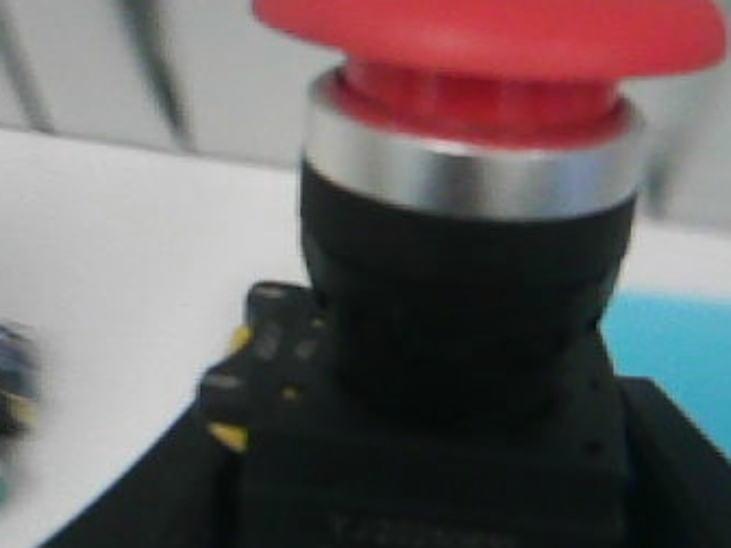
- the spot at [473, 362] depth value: 9 cm
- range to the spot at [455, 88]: 9 cm
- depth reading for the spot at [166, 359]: 48 cm
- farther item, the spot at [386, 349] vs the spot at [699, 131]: The spot at [699, 131]
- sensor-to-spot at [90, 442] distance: 45 cm
